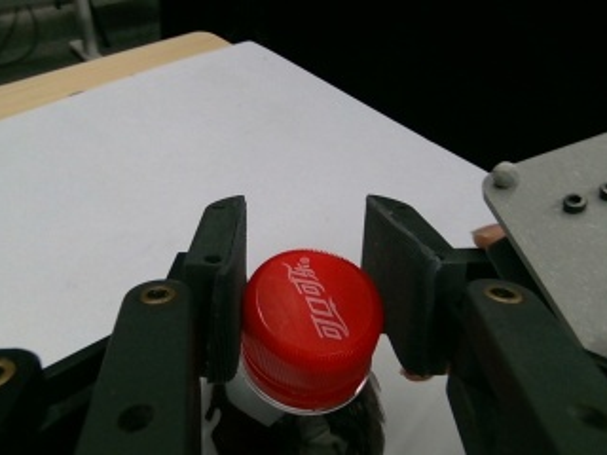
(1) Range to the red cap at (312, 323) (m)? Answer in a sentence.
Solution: Seen from the camera, the red cap at (312, 323) lies at a depth of 0.082 metres.
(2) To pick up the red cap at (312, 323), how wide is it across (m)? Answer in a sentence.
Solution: The width of the red cap at (312, 323) is 0.027 metres.
